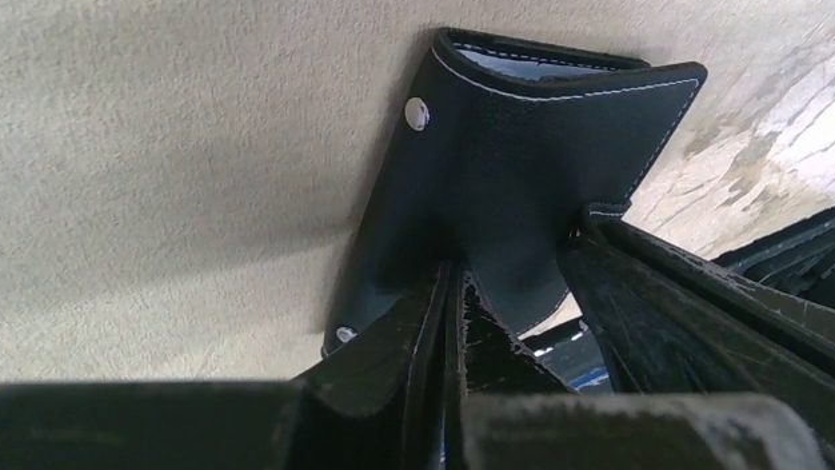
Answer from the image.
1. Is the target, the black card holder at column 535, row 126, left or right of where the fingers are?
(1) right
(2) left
(1)
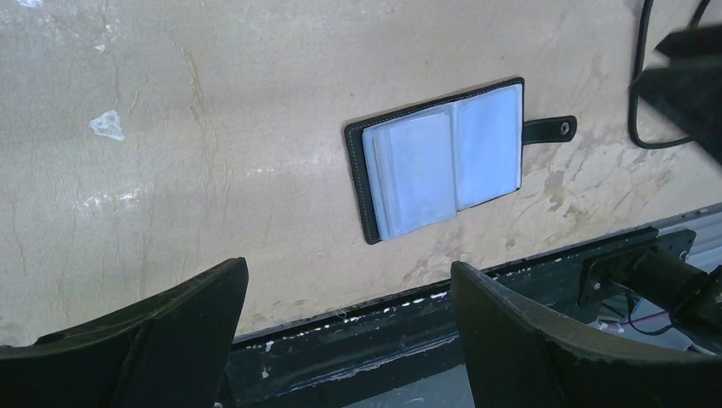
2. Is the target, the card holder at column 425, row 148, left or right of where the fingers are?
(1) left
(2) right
(2)
